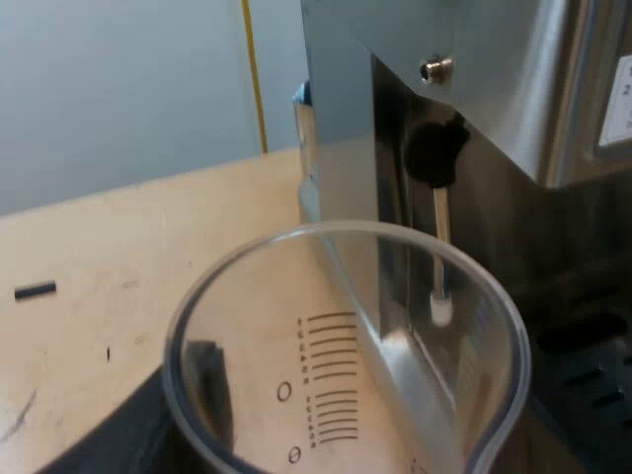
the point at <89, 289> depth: 480 mm
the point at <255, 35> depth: 926 mm
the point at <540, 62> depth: 151 mm
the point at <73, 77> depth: 894 mm
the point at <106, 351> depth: 431 mm
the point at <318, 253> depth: 118 mm
